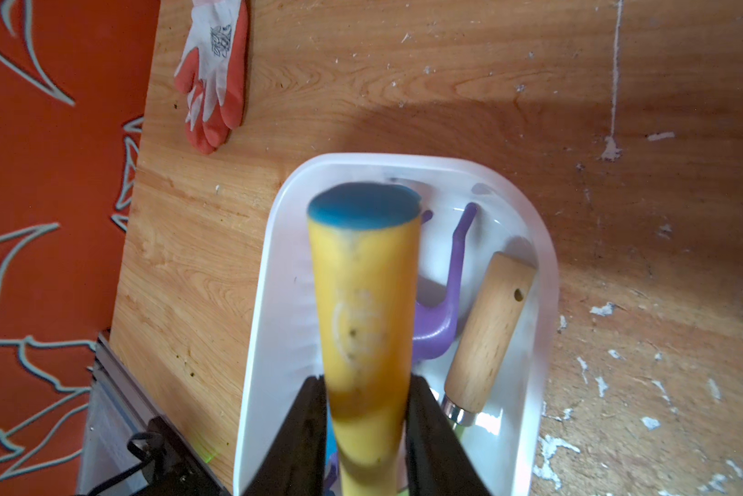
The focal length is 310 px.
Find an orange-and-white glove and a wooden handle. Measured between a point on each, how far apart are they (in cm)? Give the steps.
Orange-and-white glove: at (208, 78), depth ~ 32.8 cm
Wooden handle: at (498, 305), depth ~ 16.4 cm
Gap across the image ~ 30.3 cm
Depth gap = 32.8 - 16.4 = 16.4 cm
Distance = sqrt(gap across the image**2 + depth gap**2) = sqrt(30.3**2 + 16.4**2) = 34.5 cm
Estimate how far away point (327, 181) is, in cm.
19.3
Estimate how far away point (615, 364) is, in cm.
15.3
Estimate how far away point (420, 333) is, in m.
0.19
